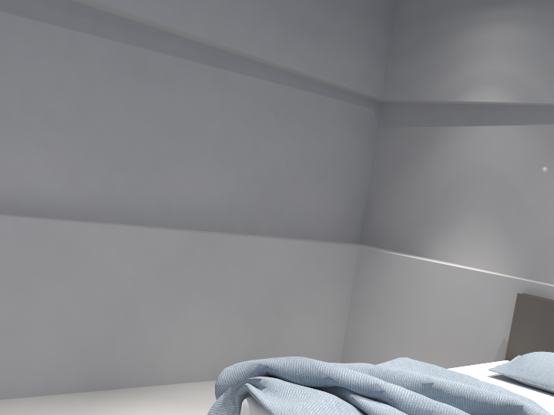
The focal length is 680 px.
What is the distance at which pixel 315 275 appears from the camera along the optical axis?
465cm

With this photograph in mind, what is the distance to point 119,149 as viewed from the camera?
3.76 metres

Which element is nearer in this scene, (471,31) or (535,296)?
(535,296)

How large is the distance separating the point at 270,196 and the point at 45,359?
176cm

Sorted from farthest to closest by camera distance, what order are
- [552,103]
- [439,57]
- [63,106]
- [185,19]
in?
[439,57] → [552,103] → [185,19] → [63,106]

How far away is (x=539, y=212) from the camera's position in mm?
4217

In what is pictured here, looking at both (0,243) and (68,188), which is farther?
(68,188)

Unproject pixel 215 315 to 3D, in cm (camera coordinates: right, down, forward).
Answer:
(-37, 65, 415)

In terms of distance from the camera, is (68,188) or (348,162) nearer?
(68,188)

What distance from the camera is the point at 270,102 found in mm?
4456

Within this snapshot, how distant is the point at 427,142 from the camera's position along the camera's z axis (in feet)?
16.0

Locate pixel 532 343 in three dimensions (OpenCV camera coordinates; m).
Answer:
(1.50, 0.80, 3.93)

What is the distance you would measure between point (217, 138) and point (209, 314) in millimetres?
1068

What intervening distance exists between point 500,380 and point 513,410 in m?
1.08

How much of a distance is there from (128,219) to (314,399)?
185 centimetres

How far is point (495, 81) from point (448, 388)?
2511mm

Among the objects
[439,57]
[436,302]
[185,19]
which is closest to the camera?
[185,19]

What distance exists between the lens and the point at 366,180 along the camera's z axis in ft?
17.1

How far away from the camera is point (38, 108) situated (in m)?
3.44

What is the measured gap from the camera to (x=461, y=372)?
11.5 ft

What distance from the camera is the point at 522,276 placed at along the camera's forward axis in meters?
4.26

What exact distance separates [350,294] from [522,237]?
127cm

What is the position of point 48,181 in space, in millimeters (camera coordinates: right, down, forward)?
(-1157, -132, 3513)
